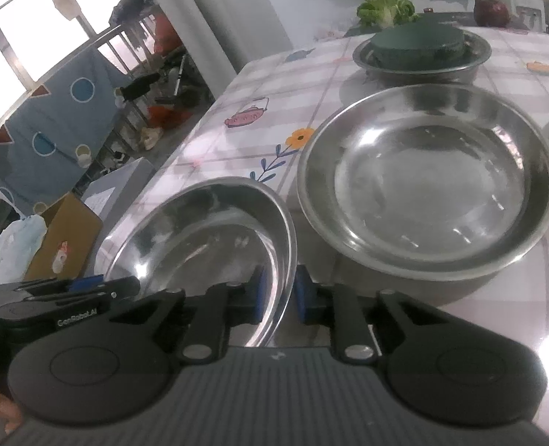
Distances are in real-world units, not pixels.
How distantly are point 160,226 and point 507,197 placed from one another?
277 millimetres

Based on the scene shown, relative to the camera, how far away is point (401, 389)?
0.140 ft

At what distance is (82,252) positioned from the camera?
52.3 centimetres

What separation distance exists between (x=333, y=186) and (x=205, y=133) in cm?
28.6

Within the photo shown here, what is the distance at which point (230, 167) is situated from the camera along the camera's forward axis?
320 mm

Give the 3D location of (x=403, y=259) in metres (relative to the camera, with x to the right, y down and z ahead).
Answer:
(0.080, 0.024, 0.158)

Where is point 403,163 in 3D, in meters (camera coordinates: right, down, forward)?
(0.107, -0.048, 0.207)

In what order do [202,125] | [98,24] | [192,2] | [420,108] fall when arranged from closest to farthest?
[420,108] → [202,125] → [192,2] → [98,24]

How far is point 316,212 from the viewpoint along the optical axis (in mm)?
174

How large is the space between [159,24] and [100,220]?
186.2cm

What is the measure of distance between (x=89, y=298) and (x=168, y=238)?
89mm

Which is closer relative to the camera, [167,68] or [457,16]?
[457,16]

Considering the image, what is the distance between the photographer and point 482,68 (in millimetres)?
236

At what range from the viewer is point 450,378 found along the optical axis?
0.137 feet

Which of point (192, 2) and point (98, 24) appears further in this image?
point (98, 24)

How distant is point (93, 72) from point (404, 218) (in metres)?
2.546

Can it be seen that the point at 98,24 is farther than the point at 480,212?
Yes

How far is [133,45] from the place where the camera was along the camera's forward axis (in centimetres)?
196.1

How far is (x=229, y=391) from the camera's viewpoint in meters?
0.046

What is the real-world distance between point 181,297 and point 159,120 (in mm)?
2291

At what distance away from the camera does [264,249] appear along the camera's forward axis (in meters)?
0.183

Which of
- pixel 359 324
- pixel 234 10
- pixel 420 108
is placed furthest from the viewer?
pixel 234 10

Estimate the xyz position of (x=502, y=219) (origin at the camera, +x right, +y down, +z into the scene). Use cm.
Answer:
(15.3, 0.1, 13.8)
